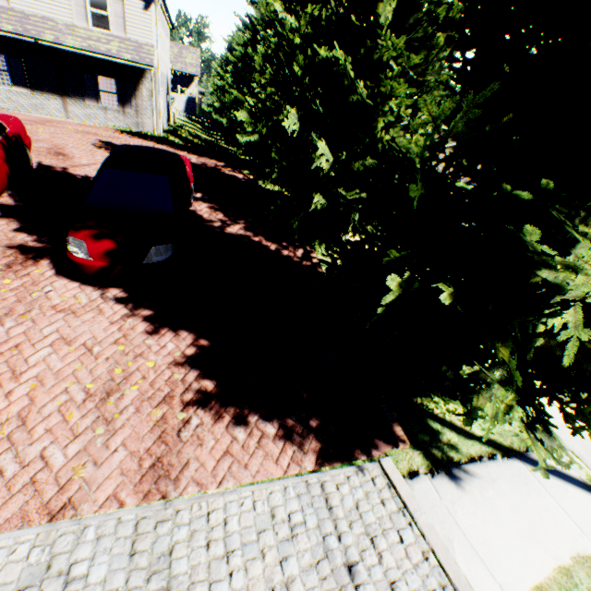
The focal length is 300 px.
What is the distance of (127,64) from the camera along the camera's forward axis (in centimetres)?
1555

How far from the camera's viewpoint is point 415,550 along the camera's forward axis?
3334mm

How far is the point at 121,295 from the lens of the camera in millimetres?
5527

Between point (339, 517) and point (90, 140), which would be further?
point (90, 140)

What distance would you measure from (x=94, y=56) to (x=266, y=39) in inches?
399

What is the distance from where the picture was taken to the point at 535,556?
136 inches

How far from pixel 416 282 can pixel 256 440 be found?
2.97 m

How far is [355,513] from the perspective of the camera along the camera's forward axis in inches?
140

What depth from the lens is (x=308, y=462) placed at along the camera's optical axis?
4008 mm

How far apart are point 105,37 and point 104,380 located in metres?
20.1

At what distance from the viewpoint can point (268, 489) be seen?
3629 mm

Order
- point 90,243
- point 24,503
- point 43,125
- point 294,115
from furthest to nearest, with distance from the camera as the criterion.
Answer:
point 43,125, point 294,115, point 90,243, point 24,503

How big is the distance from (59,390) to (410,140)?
916cm

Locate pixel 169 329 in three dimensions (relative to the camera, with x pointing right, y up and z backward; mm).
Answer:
(-2206, -590, -5172)

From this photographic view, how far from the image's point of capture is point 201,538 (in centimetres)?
309

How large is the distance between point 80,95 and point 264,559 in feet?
75.3

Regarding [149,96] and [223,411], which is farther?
[149,96]

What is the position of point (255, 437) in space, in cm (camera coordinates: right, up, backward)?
(-56, -197, -410)

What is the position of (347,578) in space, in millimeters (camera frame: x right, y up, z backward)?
(533, -2890, -3018)

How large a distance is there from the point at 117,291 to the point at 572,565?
764cm

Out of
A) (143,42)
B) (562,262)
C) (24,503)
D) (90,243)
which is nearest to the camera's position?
(562,262)

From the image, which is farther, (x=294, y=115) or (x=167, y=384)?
(x=294, y=115)

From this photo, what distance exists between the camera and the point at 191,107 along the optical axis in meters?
55.6
